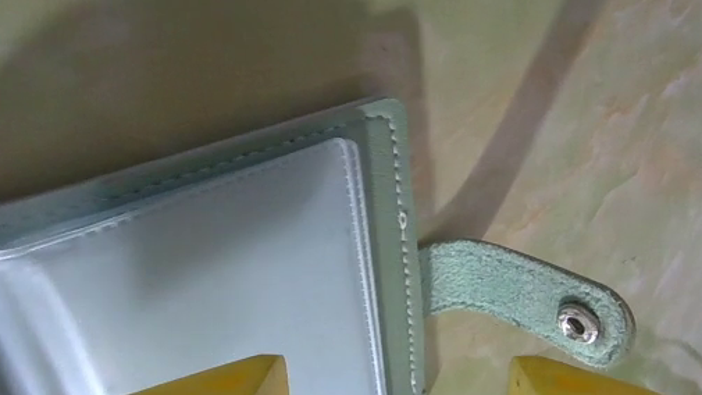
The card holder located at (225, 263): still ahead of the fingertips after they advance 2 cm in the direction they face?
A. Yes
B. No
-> B
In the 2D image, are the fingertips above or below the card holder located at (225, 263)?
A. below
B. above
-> A
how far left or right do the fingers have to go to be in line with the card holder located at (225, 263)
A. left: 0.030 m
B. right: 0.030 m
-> A
